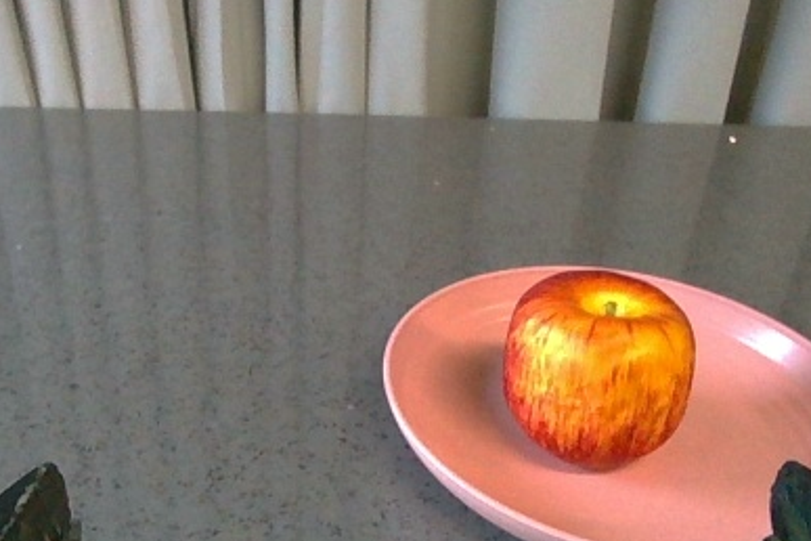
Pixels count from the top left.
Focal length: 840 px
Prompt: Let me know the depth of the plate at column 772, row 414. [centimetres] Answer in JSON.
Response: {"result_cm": 35.4}

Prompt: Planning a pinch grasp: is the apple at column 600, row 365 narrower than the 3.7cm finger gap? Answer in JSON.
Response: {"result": false}

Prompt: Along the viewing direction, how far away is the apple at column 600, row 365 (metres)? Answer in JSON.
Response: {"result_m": 0.290}

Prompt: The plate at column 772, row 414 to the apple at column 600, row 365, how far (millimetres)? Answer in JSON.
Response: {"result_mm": 117}

